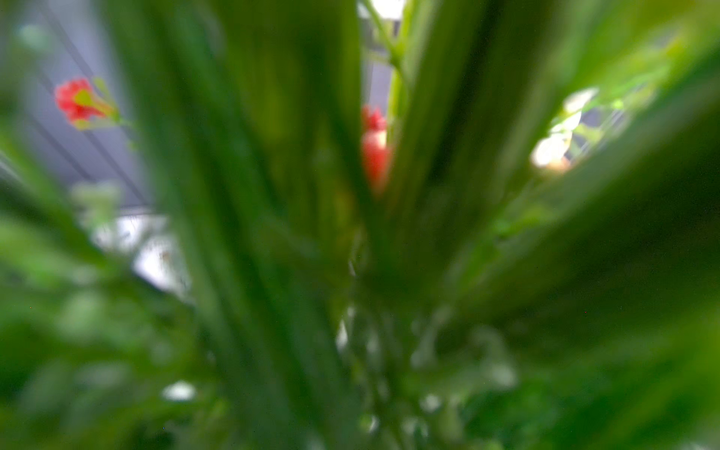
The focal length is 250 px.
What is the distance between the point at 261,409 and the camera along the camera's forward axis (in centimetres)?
6.8

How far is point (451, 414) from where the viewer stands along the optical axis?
0.070 metres

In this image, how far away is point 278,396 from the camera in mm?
68

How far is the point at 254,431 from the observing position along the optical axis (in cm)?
6.7

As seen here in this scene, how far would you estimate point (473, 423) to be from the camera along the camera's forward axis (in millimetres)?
68

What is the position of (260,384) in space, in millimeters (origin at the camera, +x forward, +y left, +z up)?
(68, 27, -41)

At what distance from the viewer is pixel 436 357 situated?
72 millimetres

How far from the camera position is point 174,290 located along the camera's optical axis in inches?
2.60

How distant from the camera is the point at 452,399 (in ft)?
0.227

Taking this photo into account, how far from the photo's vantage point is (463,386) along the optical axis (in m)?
0.068
